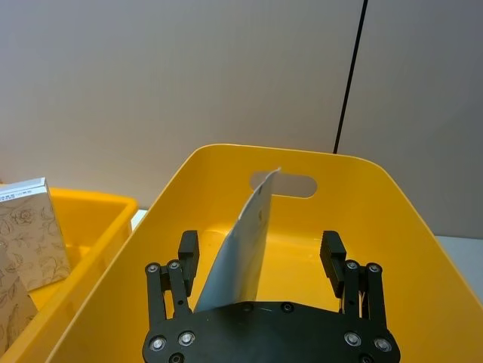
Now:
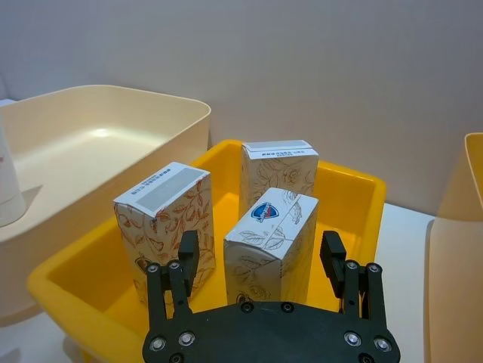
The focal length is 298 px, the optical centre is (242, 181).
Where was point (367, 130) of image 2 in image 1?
[141, 152]
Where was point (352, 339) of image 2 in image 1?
on the gripper
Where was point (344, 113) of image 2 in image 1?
[117, 139]
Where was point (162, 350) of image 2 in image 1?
on the gripper
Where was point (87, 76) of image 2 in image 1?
out of view
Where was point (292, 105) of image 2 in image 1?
[69, 137]
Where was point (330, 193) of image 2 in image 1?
[97, 219]
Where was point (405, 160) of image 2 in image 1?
hidden
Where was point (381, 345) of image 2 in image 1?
on the gripper
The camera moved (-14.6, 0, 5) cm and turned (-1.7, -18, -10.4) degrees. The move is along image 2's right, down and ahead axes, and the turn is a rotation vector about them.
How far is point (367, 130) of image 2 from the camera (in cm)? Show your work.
Same point in image 1: (141, 152)
Lens distortion: small
Corrected for the turn = (141, 152) rotated by (1.7, 18, 10.4) degrees = (245, 136)
Shift in x = 245 - 367 = -122 px
Pixels from centre = 245 - 242 = 3 px
Depth = (focal length * move right - pixels from centre * move ahead) / shift = (298 * (-14.6) - 3 * 5) / (-122) = (-4350.8 - 15) / (-122) = -4365.8 / (-122) = 35.8 cm
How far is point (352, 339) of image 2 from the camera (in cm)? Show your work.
Same point in image 1: it moves with the camera, so can't triangulate
Depth by eye ≈ 10.8 cm
